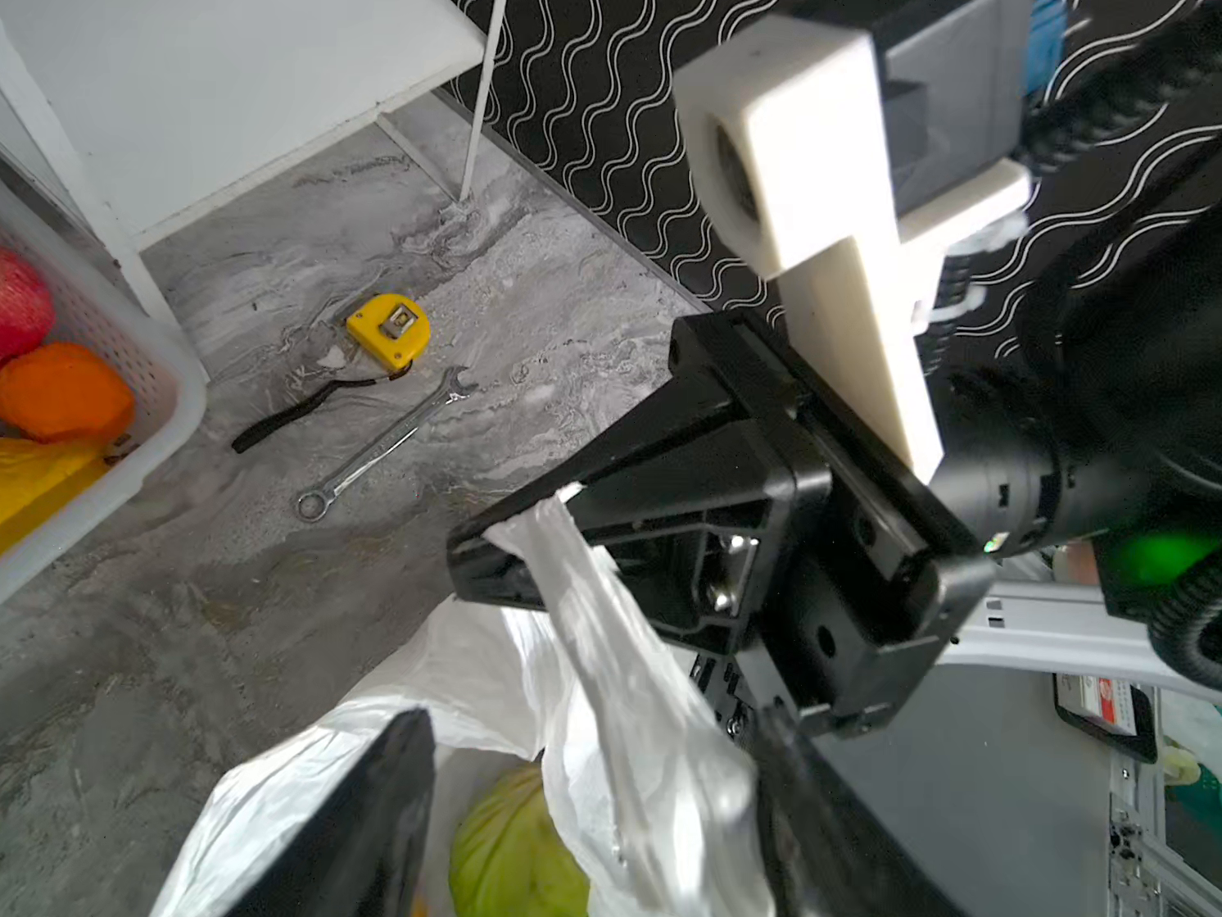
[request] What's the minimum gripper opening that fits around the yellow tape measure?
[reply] Side to side, the width of the yellow tape measure is about 5.8 cm.
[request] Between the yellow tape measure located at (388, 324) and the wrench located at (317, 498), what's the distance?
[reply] The yellow tape measure located at (388, 324) and the wrench located at (317, 498) sit about 14.3 cm from each other.
